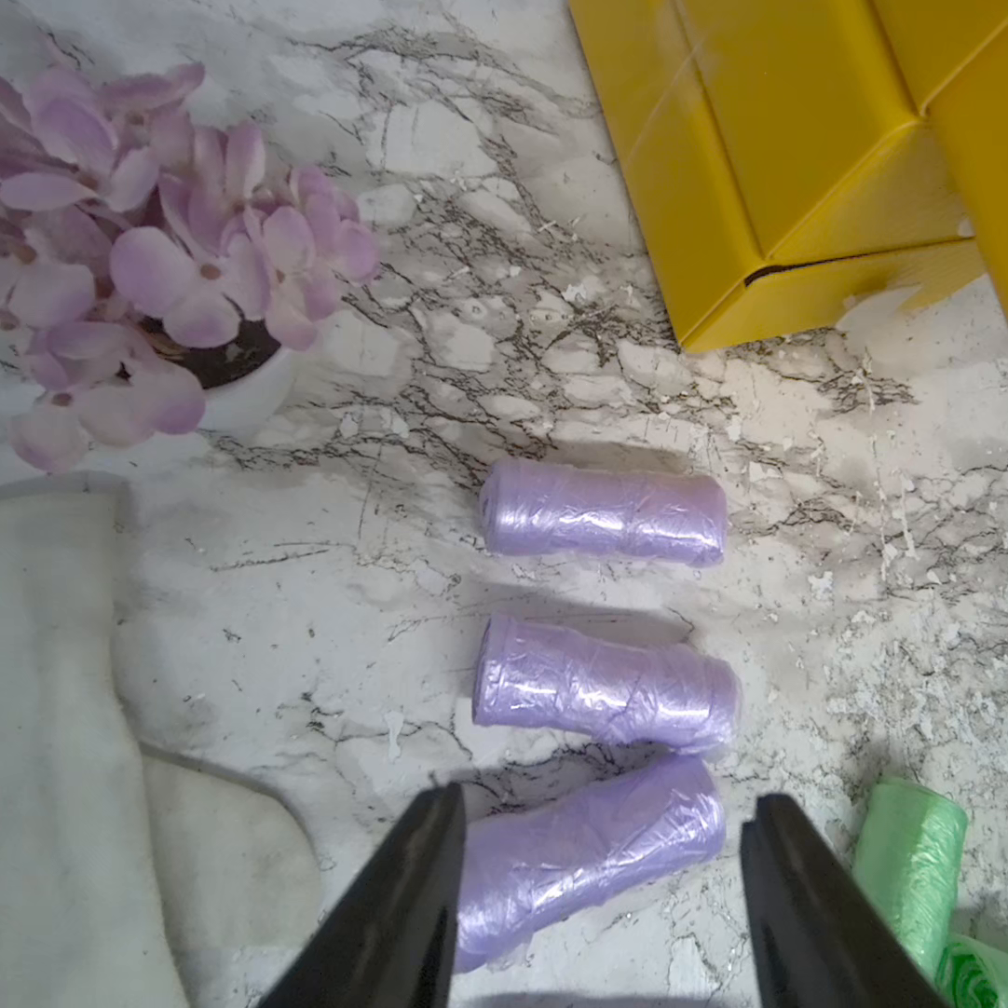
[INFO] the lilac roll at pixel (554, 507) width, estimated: 3cm
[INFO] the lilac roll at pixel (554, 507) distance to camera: 24cm
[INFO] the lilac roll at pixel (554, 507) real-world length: 10cm
